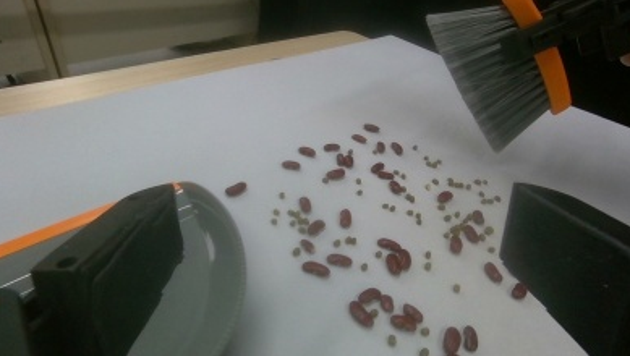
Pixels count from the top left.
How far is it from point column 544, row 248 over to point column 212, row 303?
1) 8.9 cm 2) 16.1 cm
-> 2
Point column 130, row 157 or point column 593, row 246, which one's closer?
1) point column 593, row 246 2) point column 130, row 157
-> 1
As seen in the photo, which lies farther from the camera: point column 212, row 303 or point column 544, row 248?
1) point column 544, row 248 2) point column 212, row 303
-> 2
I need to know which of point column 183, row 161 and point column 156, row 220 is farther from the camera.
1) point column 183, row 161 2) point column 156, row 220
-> 1
